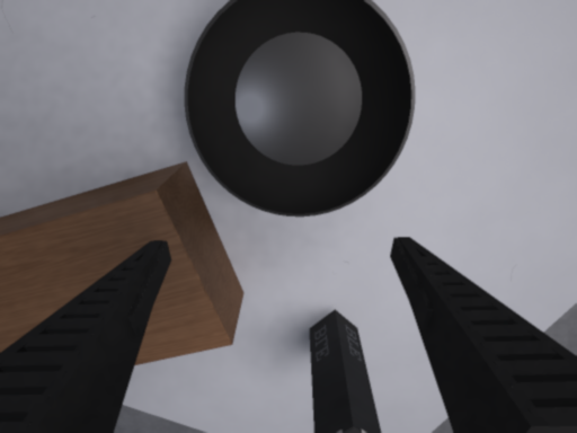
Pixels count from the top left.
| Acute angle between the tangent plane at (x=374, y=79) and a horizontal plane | 59° |
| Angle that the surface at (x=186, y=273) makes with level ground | 0° |
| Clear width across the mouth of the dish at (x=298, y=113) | 11 centimeters |
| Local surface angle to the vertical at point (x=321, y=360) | 0° |
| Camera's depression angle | 65° |
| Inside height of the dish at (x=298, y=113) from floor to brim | 4 centimeters |
